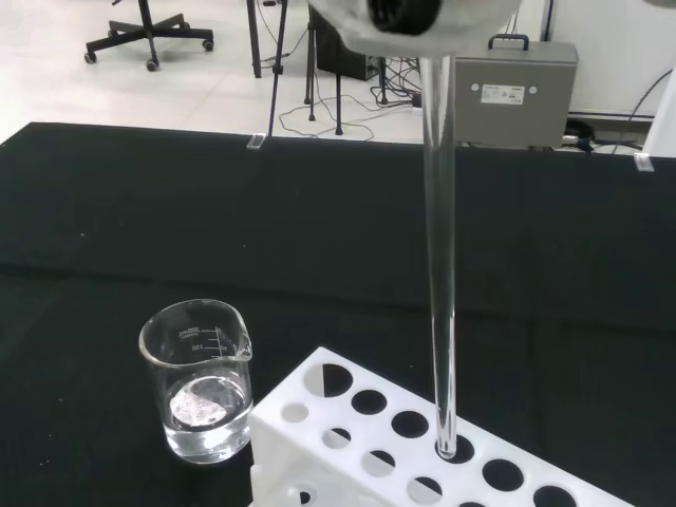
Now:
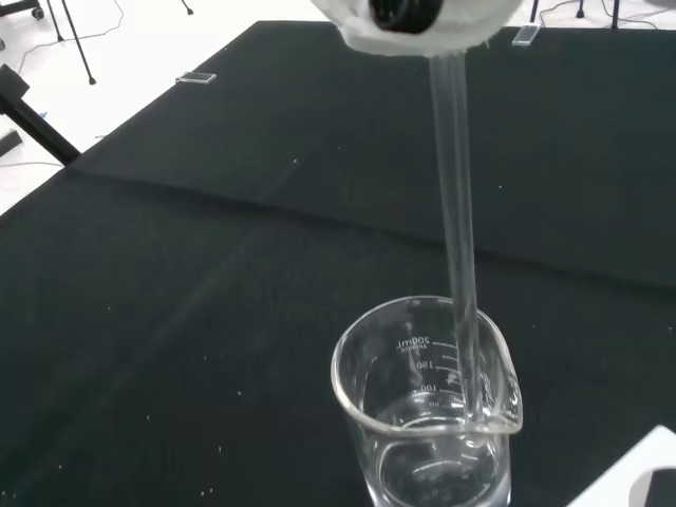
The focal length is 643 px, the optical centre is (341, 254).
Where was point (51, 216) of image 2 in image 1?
out of view
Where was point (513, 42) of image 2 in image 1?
[247, 146]
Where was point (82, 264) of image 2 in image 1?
out of view
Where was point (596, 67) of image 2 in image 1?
[304, 165]
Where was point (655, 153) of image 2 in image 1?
[340, 220]
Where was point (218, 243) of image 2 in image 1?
[22, 300]
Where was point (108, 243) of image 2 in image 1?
out of view
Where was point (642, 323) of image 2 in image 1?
[331, 320]
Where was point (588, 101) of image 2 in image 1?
[300, 188]
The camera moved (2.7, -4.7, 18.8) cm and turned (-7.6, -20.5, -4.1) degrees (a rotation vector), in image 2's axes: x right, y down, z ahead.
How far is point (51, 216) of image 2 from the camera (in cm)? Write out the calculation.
Match in image 1: out of view, so can't triangulate
Estimated depth ≈ 55.2 cm
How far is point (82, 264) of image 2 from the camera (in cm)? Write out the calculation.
Match in image 1: out of view, so can't triangulate
Estimated depth ≈ 49.2 cm
